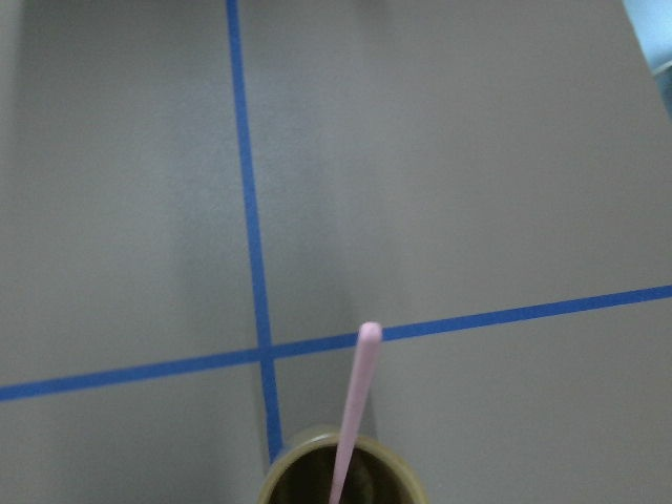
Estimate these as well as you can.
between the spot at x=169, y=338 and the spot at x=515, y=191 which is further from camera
the spot at x=515, y=191

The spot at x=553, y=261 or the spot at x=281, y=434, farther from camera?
the spot at x=553, y=261

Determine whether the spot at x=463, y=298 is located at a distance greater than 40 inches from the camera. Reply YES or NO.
NO

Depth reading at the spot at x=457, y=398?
around 14.3 inches

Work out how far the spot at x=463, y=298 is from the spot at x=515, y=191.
around 4.3 inches

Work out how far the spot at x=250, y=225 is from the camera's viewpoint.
around 15.3 inches

